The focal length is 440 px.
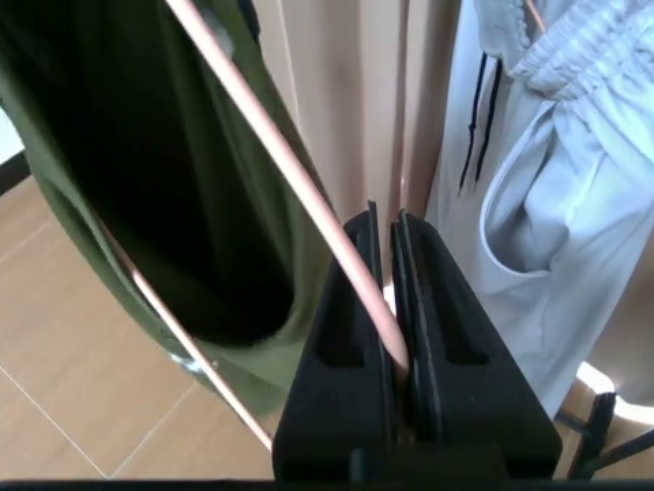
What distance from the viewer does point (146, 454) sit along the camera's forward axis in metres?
1.11

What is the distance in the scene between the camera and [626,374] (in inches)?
37.23

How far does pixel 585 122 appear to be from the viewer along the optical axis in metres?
0.27

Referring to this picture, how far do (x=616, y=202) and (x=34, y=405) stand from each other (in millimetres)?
1421

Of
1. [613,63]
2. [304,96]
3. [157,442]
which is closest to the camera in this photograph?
[613,63]

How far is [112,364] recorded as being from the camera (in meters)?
1.25

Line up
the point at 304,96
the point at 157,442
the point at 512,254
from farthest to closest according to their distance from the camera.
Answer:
the point at 157,442 > the point at 304,96 > the point at 512,254

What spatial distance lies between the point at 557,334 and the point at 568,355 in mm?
27

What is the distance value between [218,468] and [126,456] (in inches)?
9.52

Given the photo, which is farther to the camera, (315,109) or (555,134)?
(315,109)

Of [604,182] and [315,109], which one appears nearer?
[604,182]

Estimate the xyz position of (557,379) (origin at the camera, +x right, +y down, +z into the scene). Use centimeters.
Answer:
(22.1, 12.8, 41.0)

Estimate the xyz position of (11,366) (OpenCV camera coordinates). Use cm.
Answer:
(-87.4, 33.5, 128.4)

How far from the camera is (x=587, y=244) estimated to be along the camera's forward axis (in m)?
0.29

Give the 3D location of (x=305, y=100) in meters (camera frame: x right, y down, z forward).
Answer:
(-0.034, -0.247, 0.763)

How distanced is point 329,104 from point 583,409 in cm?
88.1

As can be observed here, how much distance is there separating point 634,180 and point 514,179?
95 mm

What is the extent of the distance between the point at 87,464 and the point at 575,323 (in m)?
1.20

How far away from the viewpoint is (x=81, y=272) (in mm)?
1434

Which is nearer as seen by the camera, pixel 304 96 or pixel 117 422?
pixel 304 96

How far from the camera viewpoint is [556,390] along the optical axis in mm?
419

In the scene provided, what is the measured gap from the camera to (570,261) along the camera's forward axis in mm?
308

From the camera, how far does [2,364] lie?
128.9 centimetres
